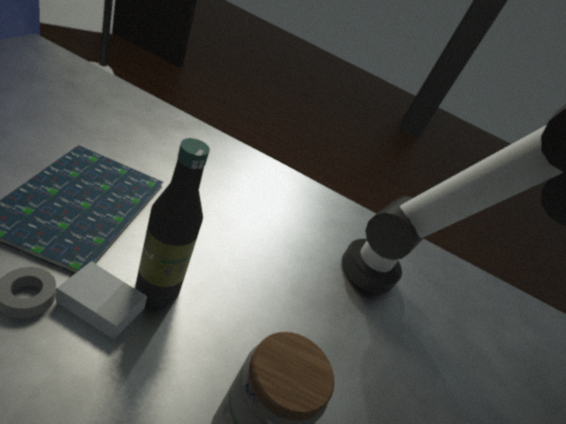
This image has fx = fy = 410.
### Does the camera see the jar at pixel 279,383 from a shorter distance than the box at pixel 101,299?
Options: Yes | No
Yes

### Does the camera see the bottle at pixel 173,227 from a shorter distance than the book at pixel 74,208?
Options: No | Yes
Yes

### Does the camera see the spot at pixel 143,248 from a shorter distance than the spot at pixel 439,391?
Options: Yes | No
Yes

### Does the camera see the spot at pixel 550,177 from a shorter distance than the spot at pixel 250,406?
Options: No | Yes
No

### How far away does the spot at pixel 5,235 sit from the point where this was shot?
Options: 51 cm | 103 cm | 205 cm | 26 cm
51 cm

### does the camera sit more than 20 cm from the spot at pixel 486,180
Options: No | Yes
Yes

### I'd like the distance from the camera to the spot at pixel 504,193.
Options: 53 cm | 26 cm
53 cm

